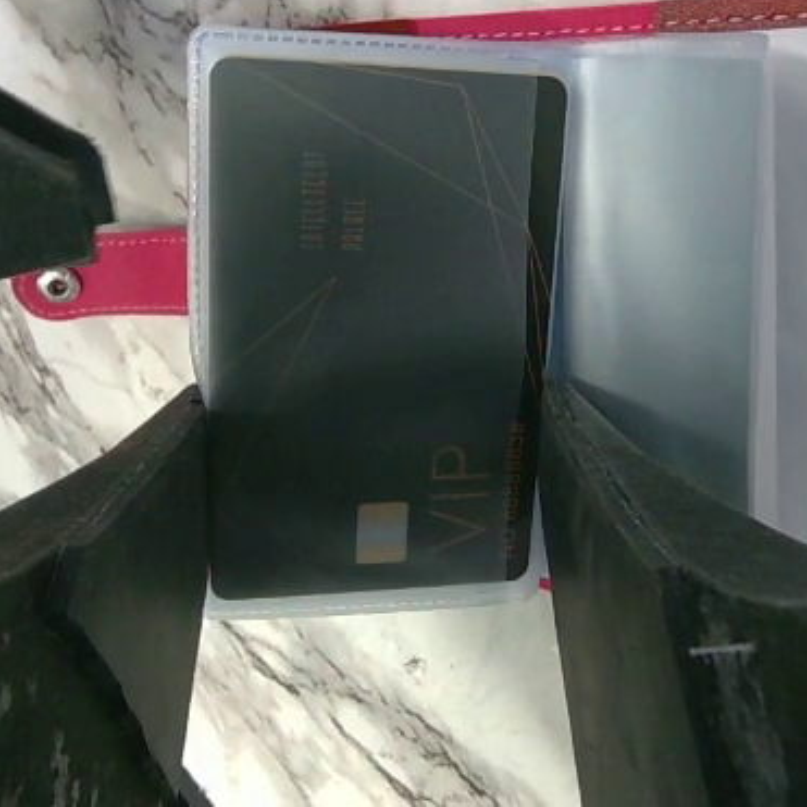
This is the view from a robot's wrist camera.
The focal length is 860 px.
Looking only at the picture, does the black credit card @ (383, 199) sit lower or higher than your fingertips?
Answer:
In the picture, the black credit card @ (383, 199) appears higher than the fingertips.
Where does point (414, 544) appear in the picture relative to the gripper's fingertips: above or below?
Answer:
Point (414, 544) appears below the gripper's fingertips in the picture.
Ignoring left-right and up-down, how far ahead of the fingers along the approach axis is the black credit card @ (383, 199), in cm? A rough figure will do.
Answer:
Around 1 cm forward.
